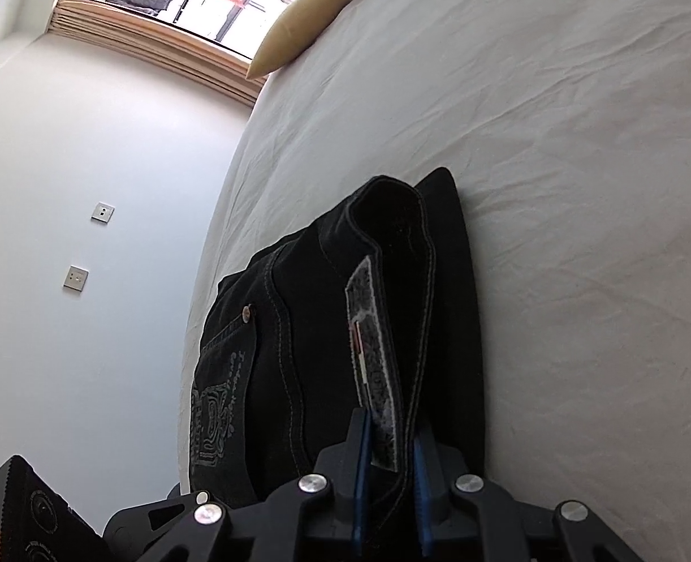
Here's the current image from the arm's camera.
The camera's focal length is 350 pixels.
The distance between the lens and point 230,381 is 21.1 centimeters.
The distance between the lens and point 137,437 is 93.5 centimeters.
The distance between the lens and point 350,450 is 9.4 centimeters.
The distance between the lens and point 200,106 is 181.6 centimeters.
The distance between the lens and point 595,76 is 11.2 centimeters.
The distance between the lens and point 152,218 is 133.6 centimeters.
